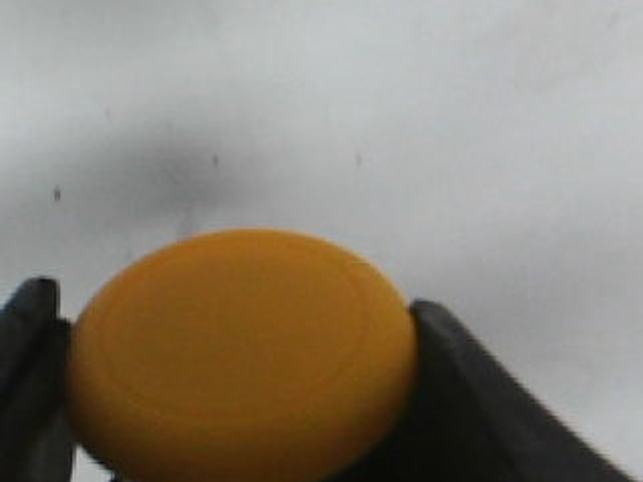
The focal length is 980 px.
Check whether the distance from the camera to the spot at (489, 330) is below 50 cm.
Yes.

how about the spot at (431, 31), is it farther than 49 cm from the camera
No.

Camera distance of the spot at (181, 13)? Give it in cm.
About 19.0 cm.

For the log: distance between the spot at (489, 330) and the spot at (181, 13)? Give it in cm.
About 9.4 cm.

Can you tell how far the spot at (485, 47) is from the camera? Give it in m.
About 0.204 m.

